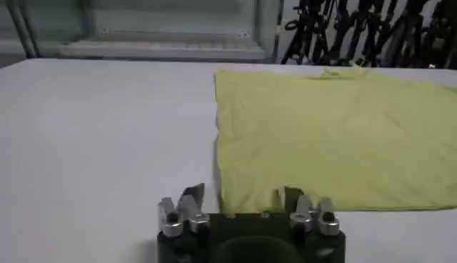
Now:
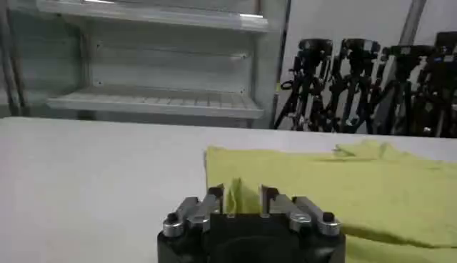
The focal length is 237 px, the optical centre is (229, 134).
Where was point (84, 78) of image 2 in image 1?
[89, 26]
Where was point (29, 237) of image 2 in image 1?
[80, 132]
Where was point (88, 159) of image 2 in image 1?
[110, 88]
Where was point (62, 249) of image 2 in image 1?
[105, 139]
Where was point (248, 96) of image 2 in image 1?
[252, 38]
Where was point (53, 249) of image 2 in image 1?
[98, 138]
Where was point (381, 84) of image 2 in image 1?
[392, 21]
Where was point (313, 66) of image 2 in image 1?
[318, 3]
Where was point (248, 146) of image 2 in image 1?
[245, 77]
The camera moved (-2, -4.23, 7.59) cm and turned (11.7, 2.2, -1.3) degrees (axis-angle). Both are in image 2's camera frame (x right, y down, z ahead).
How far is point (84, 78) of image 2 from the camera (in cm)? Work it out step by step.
Same point in image 1: (89, 26)
Lens distortion: small
Corrected for the turn = (89, 26) rotated by (-11.7, -2.2, 1.3) degrees = (89, 75)
Shift in x = 89 - 84 = 5 px, too small to triangulate
Depth ≈ 126.0 cm
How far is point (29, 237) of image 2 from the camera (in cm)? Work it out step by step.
Same point in image 1: (80, 132)
Lens distortion: small
Corrected for the turn = (80, 132) rotated by (-11.7, -2.2, 1.3) degrees = (64, 178)
Shift in y = 178 - 237 = -59 px
Pixels from centre = 178 - 134 = 44 px
Depth = (focal length * move down - pixels from centre * move ahead) / shift = (237 * (-4.23) - 44 * 7.59) / (-59) = (-1002.51 - 333.96) / (-59) = -1336.47 / (-59) = 22.7 cm
